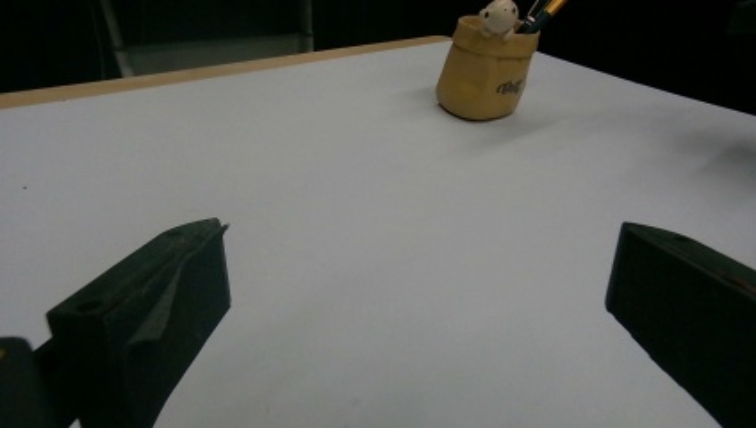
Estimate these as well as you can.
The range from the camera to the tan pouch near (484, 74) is 0.337 metres.
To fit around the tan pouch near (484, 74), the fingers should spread 0.076 metres.
